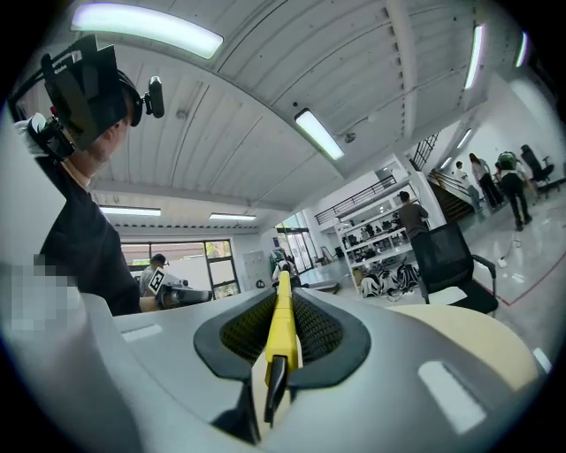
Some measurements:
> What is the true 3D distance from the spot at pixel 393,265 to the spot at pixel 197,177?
13.8 feet
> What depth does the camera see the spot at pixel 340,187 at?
11.4 feet
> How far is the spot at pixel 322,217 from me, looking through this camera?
22.0 feet
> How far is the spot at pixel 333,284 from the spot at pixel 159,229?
16.8 feet
